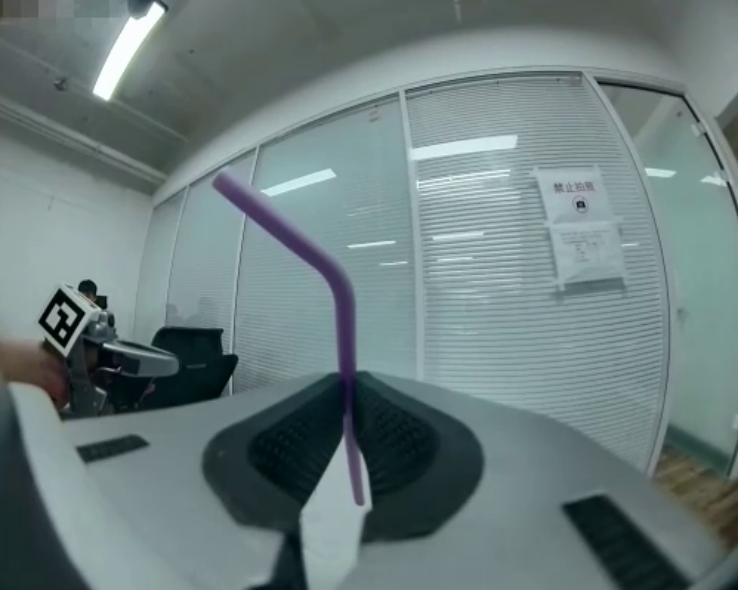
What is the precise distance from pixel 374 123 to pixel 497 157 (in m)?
0.674

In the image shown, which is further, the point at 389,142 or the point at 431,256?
the point at 389,142

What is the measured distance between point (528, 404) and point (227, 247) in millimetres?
1838

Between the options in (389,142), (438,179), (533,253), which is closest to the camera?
(533,253)

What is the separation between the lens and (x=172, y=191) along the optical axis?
1804 mm

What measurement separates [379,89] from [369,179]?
65.6 cm

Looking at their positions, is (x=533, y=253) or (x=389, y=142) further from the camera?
(x=389, y=142)

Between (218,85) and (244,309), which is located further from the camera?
(218,85)

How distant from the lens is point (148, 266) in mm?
1846

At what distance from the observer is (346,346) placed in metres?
0.105

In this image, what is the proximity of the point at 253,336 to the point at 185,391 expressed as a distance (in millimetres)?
467

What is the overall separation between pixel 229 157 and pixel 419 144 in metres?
1.560

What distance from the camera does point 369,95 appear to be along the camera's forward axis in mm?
1020

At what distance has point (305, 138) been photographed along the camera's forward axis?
1.178 meters

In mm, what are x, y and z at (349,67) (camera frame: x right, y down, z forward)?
(-99, -1602, 1099)

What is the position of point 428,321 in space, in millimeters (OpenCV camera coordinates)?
(233, 107, 883)

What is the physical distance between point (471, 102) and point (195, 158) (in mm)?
2574

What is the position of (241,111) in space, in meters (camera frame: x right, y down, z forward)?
(-1.194, -1.722, 1.485)

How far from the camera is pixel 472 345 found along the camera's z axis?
32.40 inches

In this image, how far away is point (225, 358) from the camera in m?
0.962

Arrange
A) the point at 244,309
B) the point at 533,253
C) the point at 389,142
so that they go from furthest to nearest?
1. the point at 244,309
2. the point at 389,142
3. the point at 533,253

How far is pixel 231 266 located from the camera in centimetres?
129.5

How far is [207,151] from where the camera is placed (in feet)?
5.282
